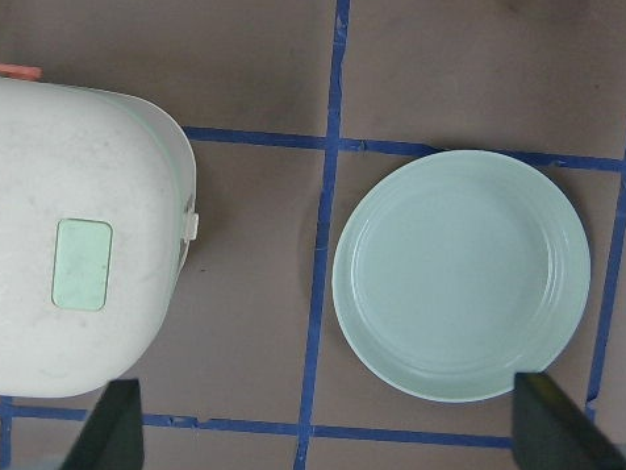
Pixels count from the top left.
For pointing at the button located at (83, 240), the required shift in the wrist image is up.
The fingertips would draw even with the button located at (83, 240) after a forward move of 13.7 centimetres.
